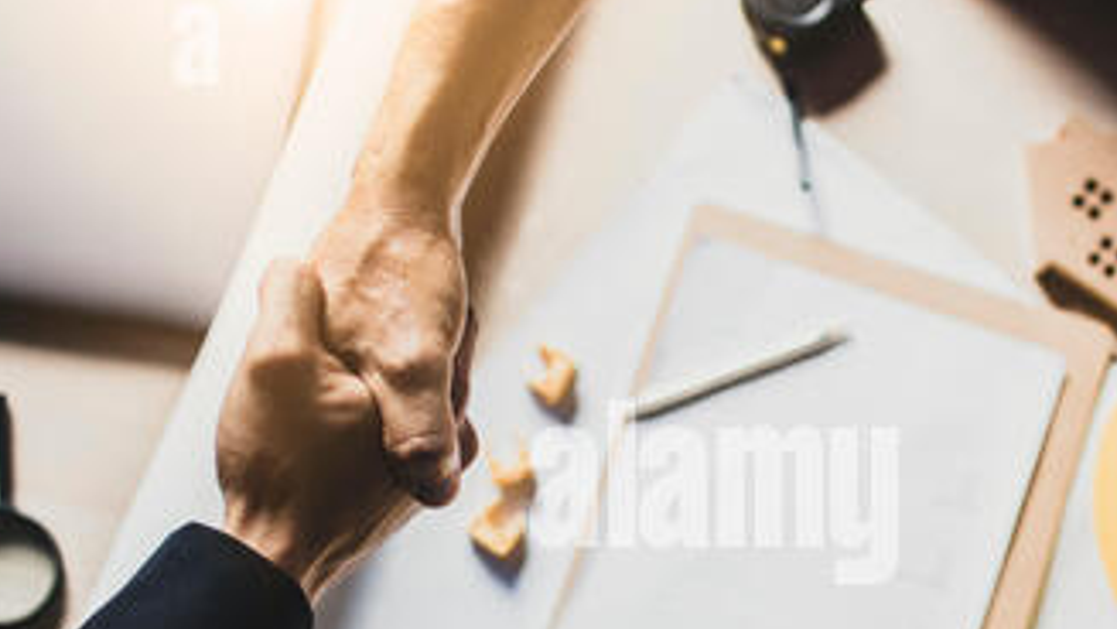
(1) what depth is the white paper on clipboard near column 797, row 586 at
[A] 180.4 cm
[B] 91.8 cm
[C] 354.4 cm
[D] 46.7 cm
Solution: [B]
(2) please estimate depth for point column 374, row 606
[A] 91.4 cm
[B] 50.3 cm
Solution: [A]
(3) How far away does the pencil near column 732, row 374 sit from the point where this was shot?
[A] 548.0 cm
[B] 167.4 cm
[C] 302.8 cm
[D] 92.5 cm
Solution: [D]
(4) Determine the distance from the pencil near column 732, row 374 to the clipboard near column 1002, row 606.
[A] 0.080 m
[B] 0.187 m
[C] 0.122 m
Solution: [B]
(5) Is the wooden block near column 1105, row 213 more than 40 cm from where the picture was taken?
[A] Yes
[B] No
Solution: [A]
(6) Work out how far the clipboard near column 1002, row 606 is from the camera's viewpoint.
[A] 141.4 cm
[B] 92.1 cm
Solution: [B]
